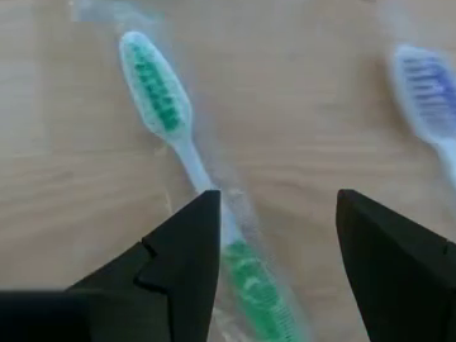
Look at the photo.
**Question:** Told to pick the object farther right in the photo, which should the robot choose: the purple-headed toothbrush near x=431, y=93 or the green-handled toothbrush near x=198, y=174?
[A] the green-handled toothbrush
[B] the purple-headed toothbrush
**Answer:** [B]

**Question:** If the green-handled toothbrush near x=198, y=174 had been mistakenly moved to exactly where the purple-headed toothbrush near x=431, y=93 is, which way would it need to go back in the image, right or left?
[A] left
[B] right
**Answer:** [A]

